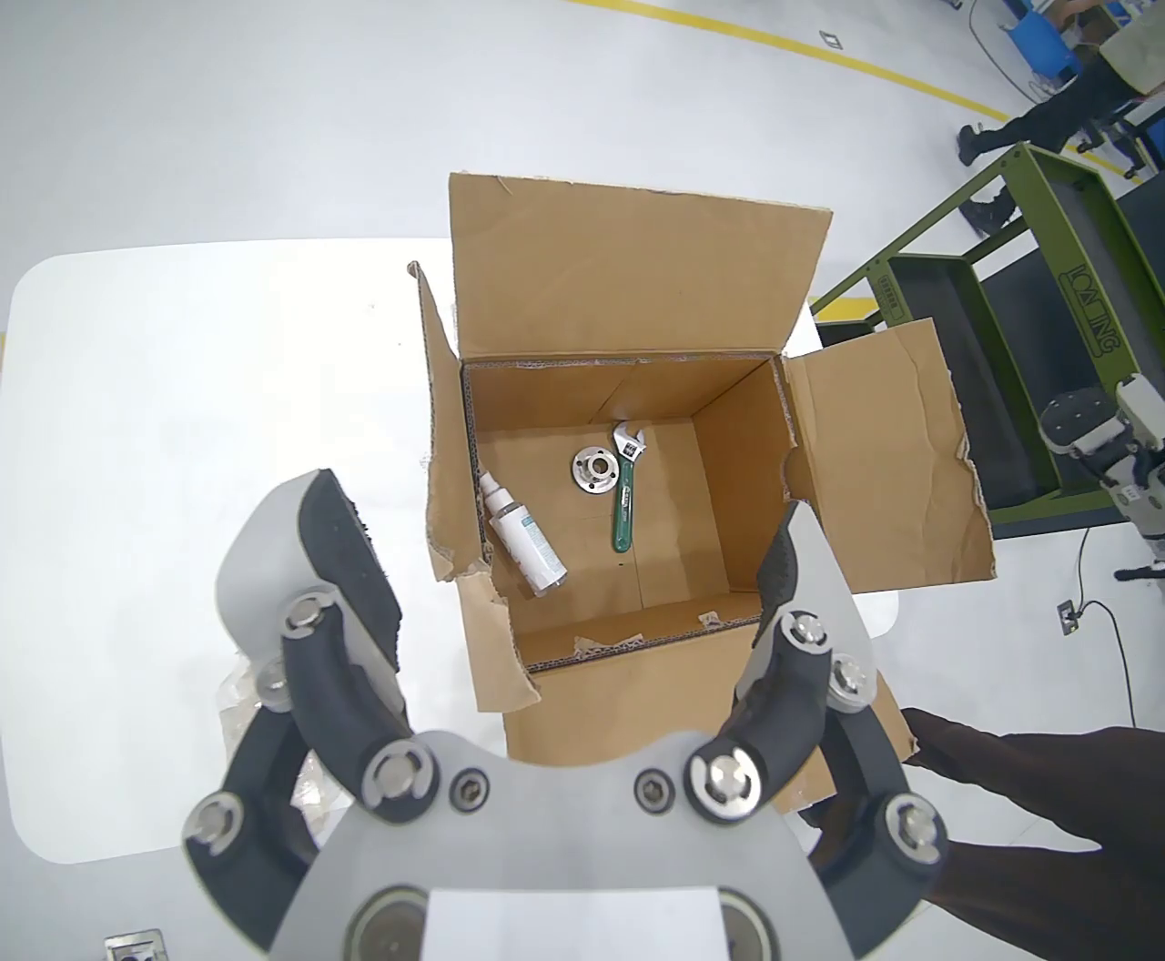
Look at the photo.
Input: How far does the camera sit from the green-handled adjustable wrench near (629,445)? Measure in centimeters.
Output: 43.9
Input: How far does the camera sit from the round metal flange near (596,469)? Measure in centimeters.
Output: 43.5
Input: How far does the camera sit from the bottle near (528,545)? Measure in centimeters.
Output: 35.9
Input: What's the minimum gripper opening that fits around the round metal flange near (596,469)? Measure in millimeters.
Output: 46
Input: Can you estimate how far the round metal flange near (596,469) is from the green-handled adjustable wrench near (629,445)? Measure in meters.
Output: 0.041
